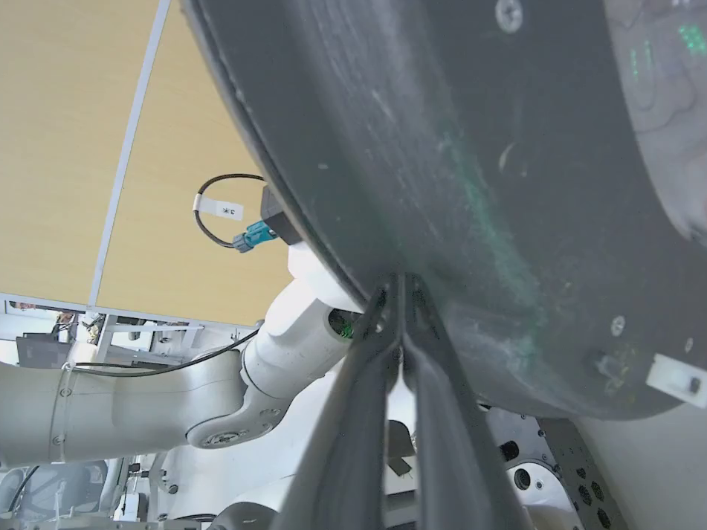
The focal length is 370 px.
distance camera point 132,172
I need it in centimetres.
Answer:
The camera is 105.4 cm from point 132,172.
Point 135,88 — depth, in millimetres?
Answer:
Somewhere near 1052 mm.
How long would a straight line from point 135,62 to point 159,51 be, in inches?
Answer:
~3.4 in
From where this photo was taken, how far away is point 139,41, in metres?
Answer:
Estimated at 1.008 m.
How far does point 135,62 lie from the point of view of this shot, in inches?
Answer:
40.8 in or so.
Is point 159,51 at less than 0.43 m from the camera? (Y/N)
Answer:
N
